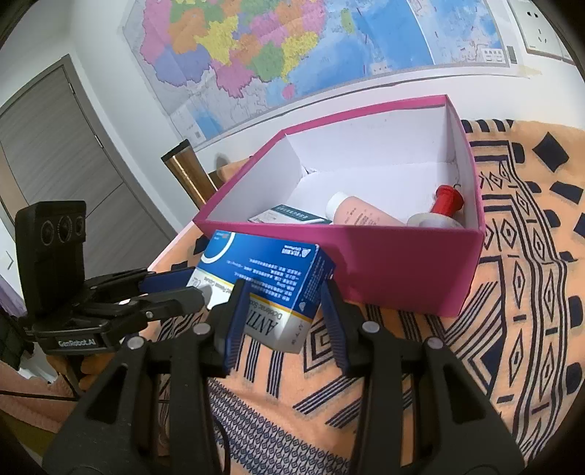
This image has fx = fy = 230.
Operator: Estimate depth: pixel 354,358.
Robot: About 0.067 metres
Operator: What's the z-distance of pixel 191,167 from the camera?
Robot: About 0.504 metres
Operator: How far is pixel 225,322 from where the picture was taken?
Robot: About 0.082 metres
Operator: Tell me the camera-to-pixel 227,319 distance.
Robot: About 0.084 metres
